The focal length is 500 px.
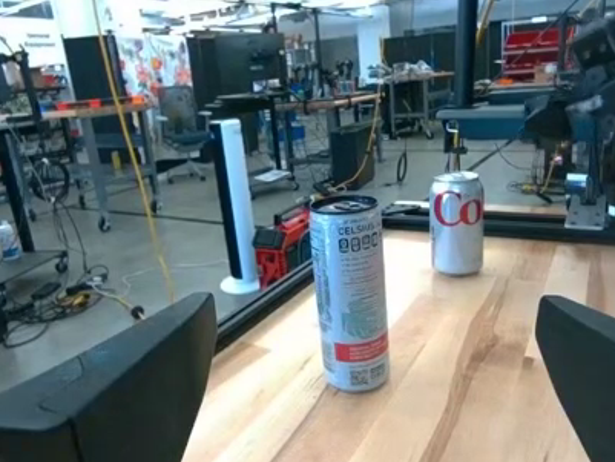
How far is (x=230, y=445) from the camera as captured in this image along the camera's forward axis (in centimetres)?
37.5

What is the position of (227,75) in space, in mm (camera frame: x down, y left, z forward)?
(-1203, 614, 3882)

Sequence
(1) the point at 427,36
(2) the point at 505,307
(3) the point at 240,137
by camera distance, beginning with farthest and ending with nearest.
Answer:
(1) the point at 427,36, (3) the point at 240,137, (2) the point at 505,307

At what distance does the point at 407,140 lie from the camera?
4904 millimetres

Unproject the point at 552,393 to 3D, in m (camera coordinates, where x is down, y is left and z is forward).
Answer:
(0.130, -0.196, 0.385)

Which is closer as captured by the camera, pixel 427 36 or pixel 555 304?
pixel 555 304

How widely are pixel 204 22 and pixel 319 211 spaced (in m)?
5.14

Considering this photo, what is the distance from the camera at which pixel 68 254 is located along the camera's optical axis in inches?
121.40

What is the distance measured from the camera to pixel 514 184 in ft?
10.96

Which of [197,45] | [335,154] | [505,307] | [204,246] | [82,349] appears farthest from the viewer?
[335,154]

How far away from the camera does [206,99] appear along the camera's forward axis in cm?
377.2

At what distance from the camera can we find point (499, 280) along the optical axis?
59.7 cm

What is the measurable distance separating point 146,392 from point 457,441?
0.33 m

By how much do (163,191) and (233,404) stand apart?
15.481ft

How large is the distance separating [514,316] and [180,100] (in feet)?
12.98

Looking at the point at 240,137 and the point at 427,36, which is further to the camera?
the point at 427,36

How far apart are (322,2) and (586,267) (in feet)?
15.75

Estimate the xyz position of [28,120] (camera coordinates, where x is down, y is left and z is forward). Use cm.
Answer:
(-62.0, 156.3, 284.7)

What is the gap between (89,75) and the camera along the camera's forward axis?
3382 mm

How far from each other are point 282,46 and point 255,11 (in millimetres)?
996

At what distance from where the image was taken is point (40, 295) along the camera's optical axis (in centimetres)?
258.6

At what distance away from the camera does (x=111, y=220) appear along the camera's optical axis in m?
3.98
